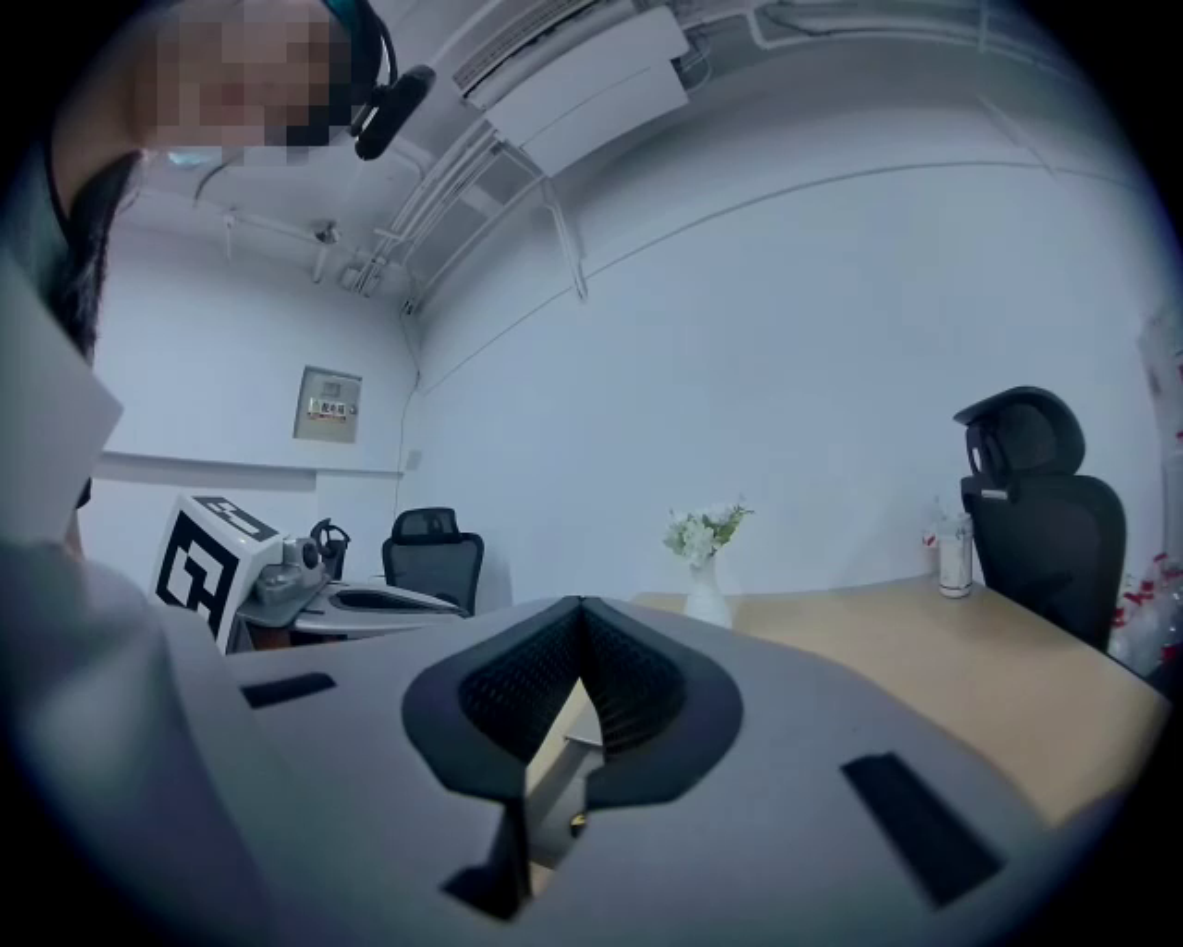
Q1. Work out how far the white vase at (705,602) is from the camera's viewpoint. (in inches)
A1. I'd estimate 19.6 inches.

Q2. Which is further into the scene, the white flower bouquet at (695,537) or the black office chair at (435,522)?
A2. Probably the black office chair.

